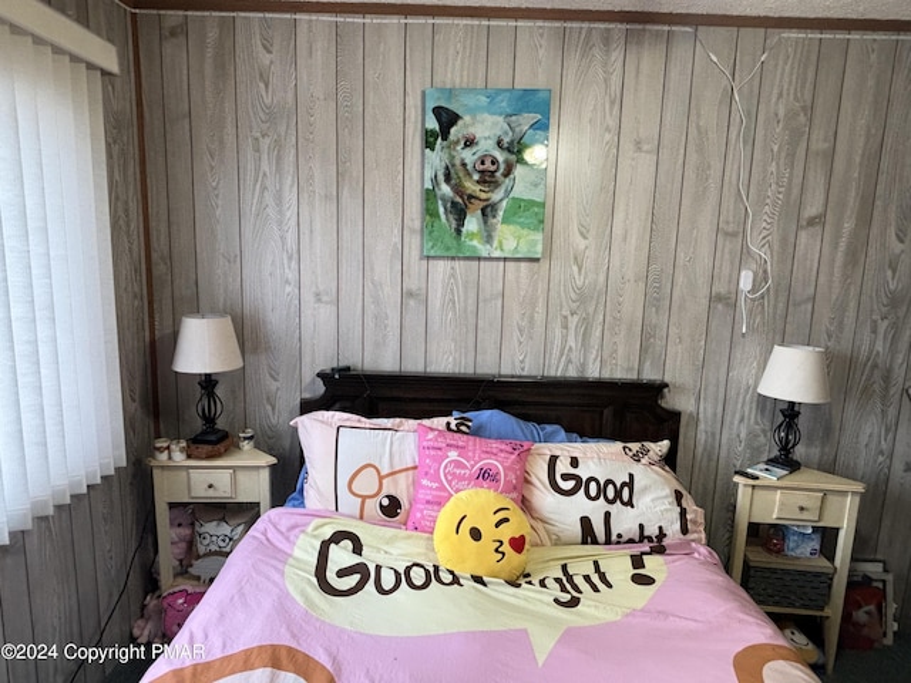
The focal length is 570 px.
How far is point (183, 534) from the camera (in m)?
2.303
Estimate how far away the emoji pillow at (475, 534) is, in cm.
167.4
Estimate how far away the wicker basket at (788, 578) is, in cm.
222.3
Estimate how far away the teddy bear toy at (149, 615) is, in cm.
222.9
